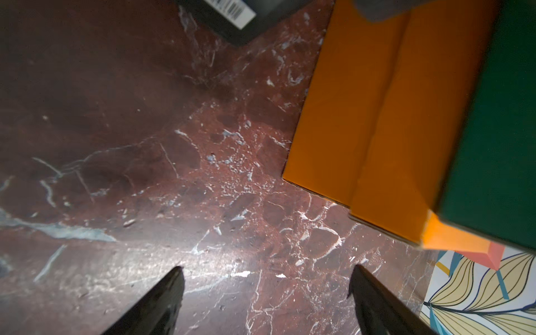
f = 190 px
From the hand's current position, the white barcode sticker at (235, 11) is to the left.
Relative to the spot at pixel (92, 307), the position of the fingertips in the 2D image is higher.
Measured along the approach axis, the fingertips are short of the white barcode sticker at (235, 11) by 2.3 in.
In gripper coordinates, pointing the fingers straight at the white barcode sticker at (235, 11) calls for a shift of 0.6 in left and 4.4 in up.
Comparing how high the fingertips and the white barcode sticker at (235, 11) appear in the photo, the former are lower.
